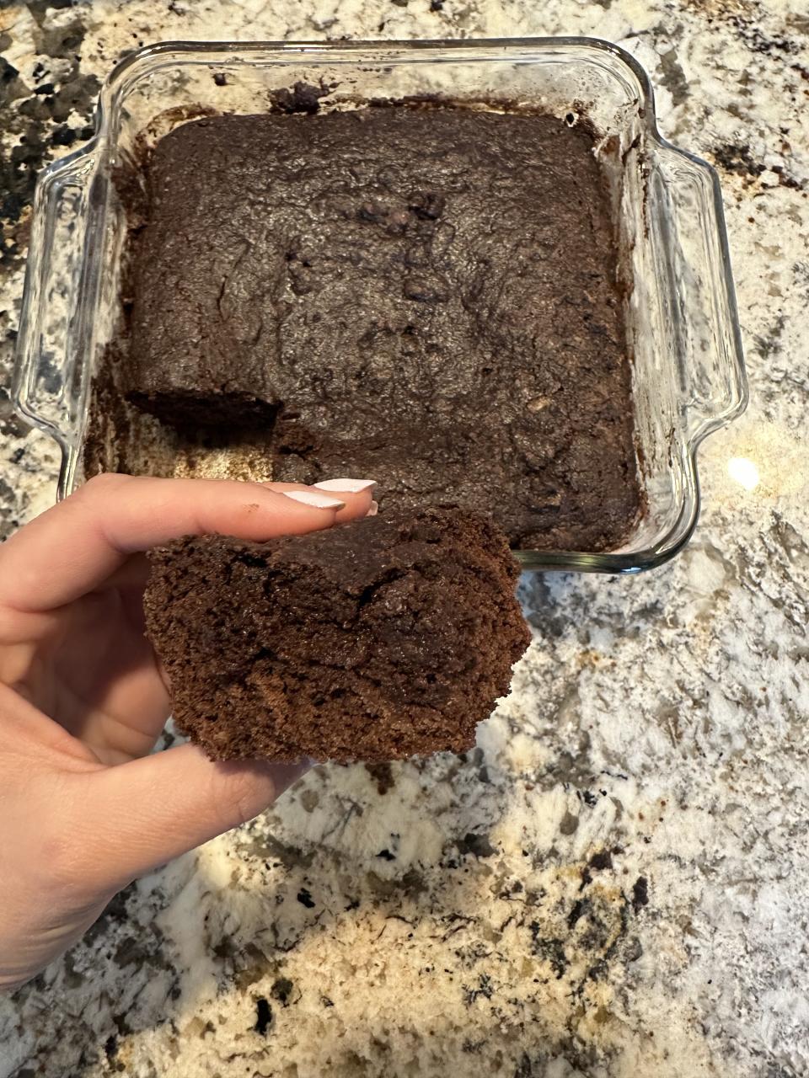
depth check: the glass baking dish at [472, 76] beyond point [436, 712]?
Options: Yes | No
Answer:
Yes
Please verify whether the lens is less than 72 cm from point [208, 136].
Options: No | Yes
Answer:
Yes
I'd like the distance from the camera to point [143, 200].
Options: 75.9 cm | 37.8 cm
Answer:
37.8 cm
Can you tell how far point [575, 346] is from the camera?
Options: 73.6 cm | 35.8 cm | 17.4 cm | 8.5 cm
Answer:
35.8 cm
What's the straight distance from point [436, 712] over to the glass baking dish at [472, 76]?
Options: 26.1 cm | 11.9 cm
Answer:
26.1 cm
